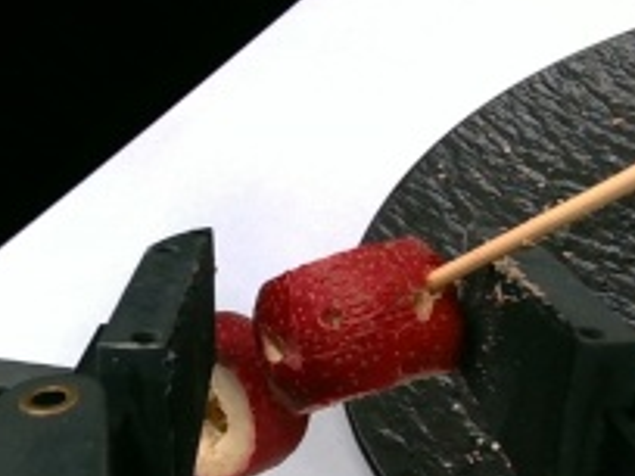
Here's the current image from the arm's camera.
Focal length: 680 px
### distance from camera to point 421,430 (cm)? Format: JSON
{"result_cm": 17.5}

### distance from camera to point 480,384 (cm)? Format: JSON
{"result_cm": 9.2}

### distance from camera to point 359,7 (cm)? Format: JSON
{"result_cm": 48.4}

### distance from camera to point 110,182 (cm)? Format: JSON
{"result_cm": 48.6}

